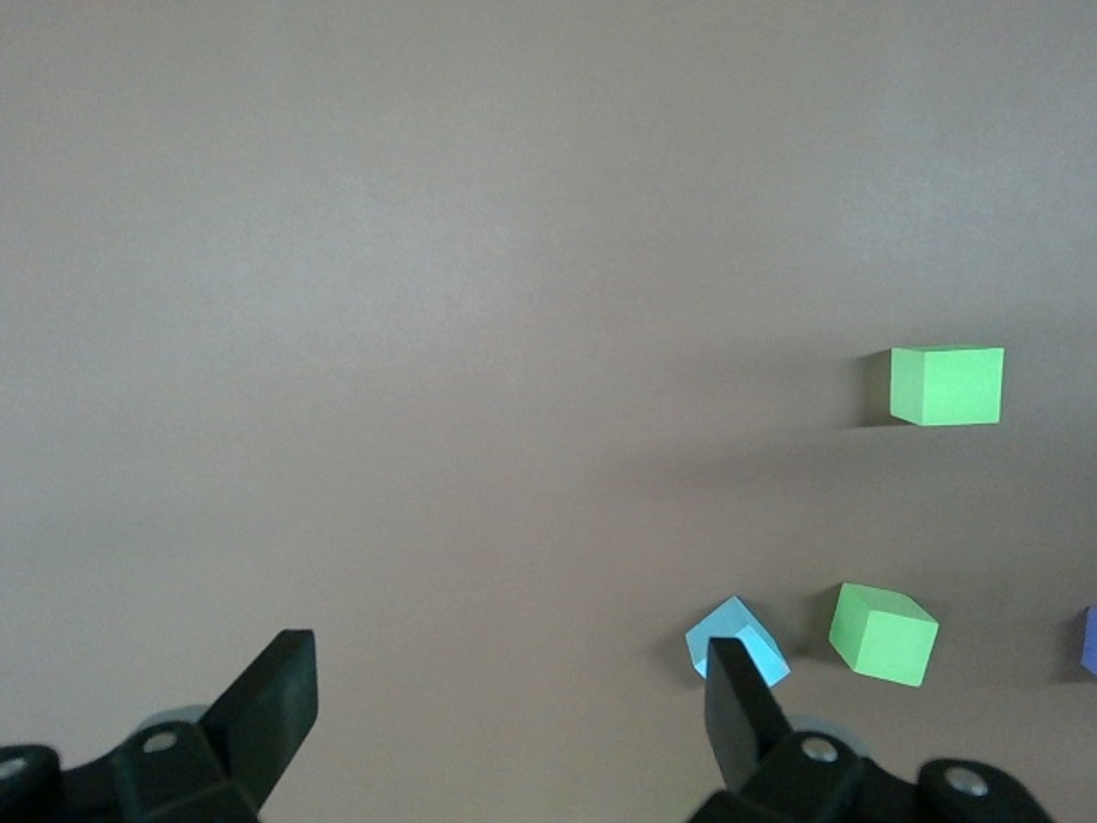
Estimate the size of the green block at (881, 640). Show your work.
Physical span ≈ 8.1 cm
Edge pixels: (872, 677), (893, 592)
Span in pixels = √((893 - 872)² + (677 - 592)²) = 88 px
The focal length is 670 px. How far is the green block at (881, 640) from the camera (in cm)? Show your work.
Distance = focal length · physical span / span in pixels = 670 · 8.1 / 88 = 61.7 cm
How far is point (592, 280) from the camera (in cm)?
58.3
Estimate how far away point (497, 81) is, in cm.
55.9
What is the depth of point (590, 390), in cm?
59.8
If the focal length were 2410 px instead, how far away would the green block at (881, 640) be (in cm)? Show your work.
Distance = focal length · physical span / span in pixels = 2410 · 8.1 / 88 = 221.8 cm
